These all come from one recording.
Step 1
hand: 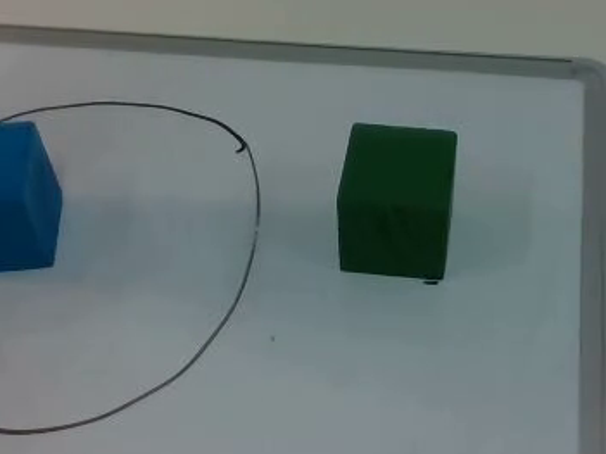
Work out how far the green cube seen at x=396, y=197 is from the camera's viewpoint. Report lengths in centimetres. 44.9 centimetres
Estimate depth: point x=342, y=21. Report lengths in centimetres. 62.9 centimetres
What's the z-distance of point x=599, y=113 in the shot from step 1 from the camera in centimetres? 55.2 centimetres
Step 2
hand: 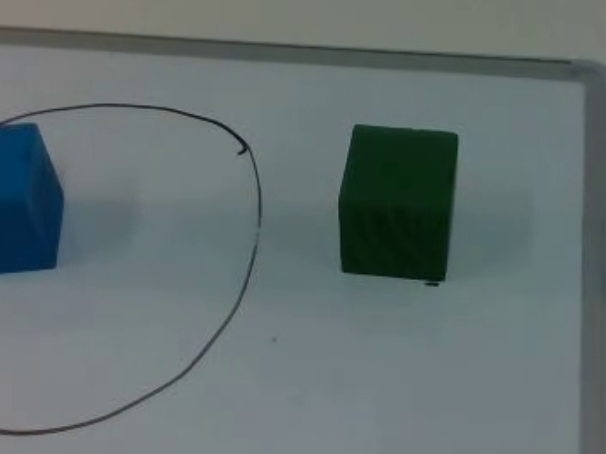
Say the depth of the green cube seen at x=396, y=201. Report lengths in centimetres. 44.9 centimetres
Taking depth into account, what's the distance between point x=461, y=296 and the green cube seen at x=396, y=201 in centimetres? 5.9 centimetres
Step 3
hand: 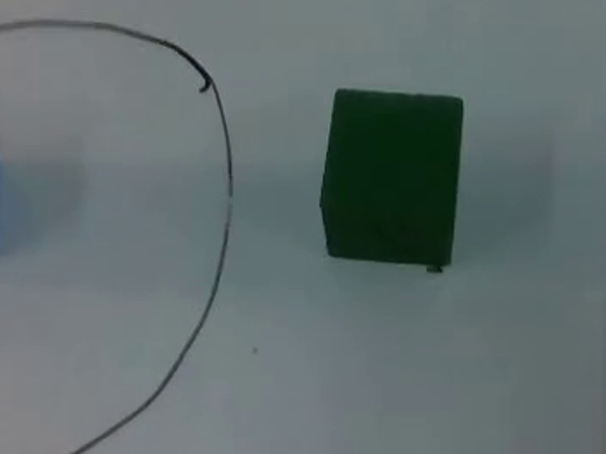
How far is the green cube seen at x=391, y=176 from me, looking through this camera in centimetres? 37.7 centimetres
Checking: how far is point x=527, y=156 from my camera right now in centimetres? 43.2 centimetres
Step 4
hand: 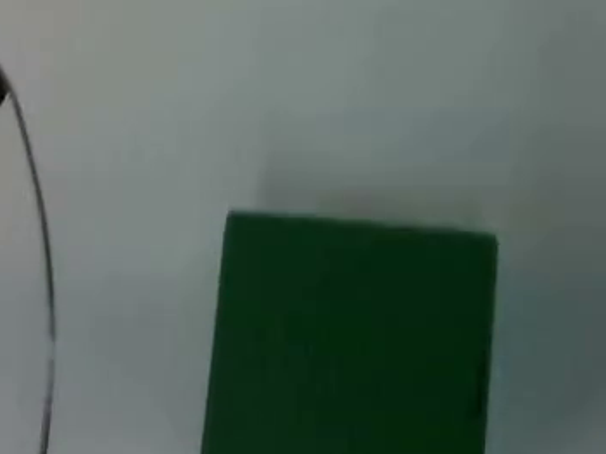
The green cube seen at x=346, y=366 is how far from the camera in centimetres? 17.8 centimetres
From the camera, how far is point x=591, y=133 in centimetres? 23.1 centimetres
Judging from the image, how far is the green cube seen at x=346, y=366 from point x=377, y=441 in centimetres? 1.4 centimetres
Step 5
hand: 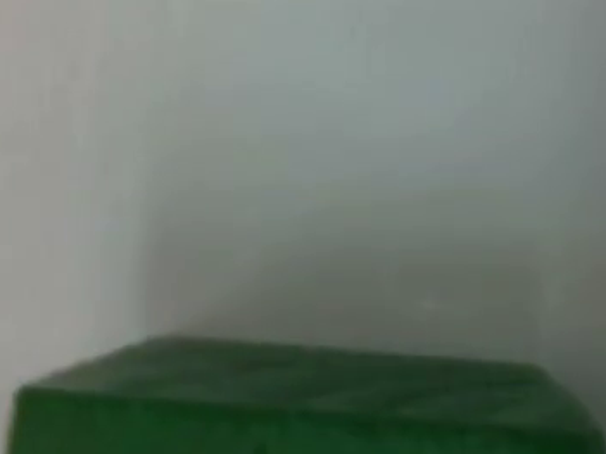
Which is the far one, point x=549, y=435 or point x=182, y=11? Point x=182, y=11
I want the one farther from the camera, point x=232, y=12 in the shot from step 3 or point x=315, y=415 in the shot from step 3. Point x=232, y=12 in the shot from step 3
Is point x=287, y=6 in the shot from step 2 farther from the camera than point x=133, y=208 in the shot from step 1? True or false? True
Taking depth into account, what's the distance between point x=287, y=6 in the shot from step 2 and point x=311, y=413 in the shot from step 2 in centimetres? 29.7 centimetres
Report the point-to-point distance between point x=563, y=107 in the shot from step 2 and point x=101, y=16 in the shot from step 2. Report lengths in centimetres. 28.1 centimetres
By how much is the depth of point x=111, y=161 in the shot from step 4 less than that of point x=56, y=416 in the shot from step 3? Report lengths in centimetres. 16.2 centimetres
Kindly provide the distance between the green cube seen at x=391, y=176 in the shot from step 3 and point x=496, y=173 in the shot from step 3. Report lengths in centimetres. 7.2 centimetres
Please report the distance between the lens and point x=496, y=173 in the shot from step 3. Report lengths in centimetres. 43.0 centimetres
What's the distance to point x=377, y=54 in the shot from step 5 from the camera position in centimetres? 13.6 centimetres
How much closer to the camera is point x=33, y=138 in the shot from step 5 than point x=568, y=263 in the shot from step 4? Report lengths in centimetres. 8.6 centimetres
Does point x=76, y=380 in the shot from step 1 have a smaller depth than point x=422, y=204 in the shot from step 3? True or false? False
